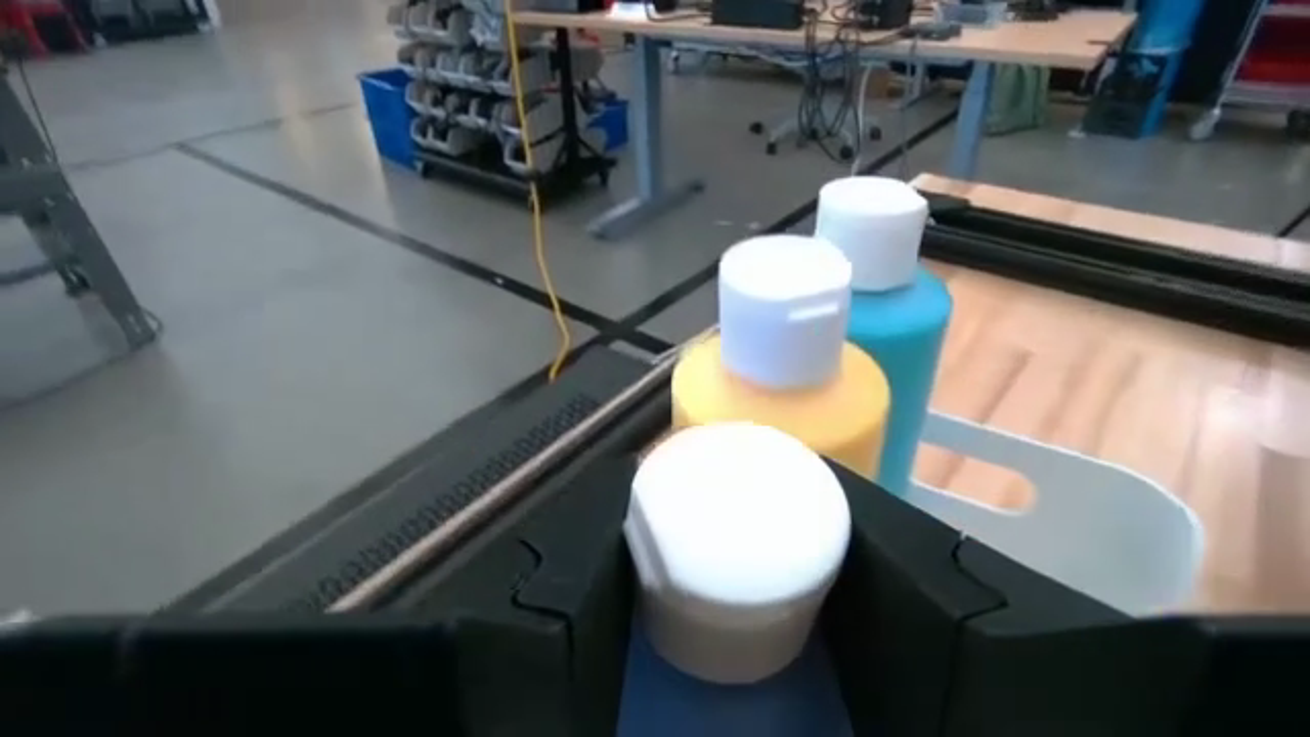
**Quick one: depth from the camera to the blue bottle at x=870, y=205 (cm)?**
Roughly 16.3cm

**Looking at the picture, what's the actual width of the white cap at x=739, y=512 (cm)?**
Roughly 2.6cm

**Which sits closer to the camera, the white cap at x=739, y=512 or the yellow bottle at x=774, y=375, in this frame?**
The white cap

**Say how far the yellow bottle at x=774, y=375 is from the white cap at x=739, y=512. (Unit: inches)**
Roughly 2.3in

